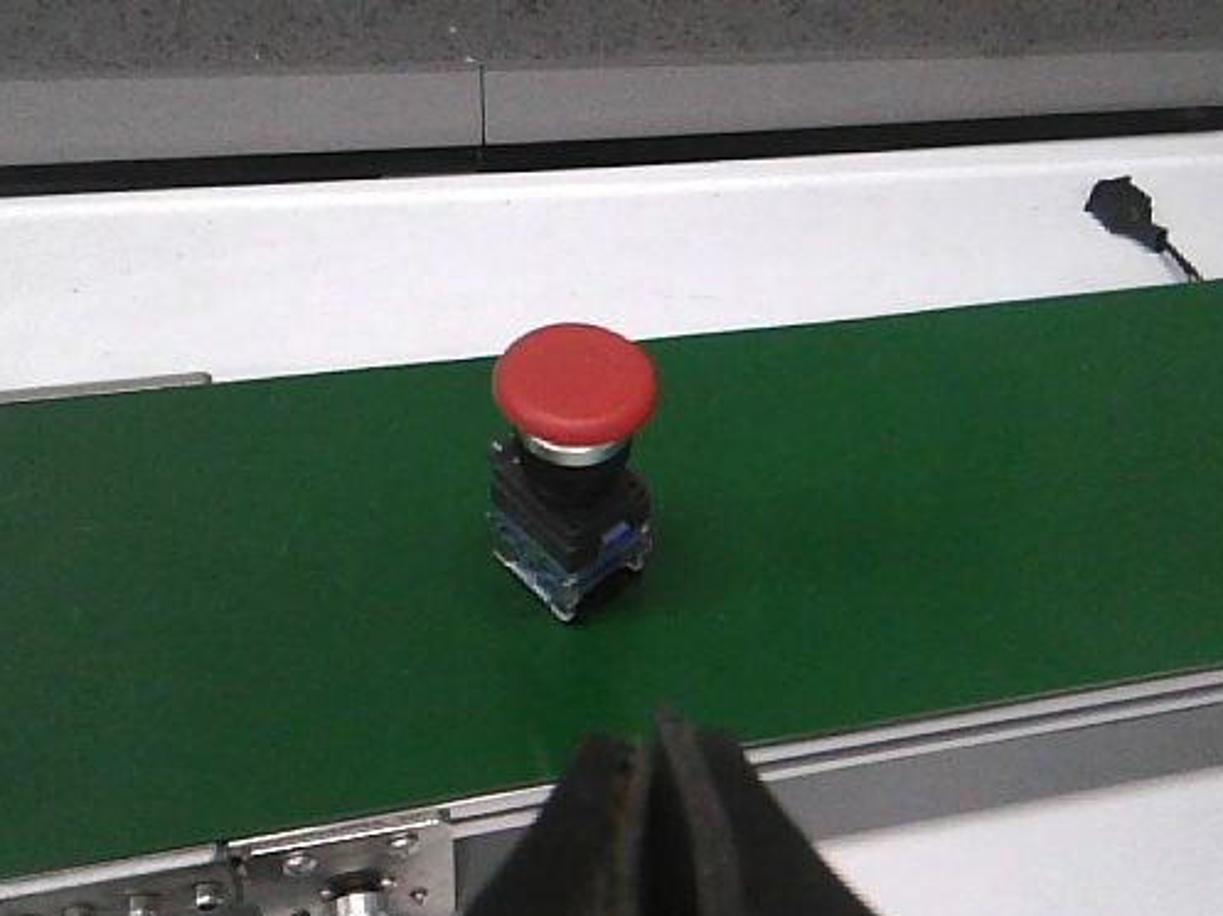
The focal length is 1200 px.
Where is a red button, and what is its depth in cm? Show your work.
Pixel: (572, 382)
Endpoints: (493, 384), (655, 384)
Size in the image = 655 - 493 = 162 px
True size ≈ 3.6 cm
Distance = focal length · true size / size in the image = 1200 · 3.6 / 162 = 26.7 cm
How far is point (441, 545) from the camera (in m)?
0.341
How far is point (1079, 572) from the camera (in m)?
0.352
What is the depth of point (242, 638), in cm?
31.8
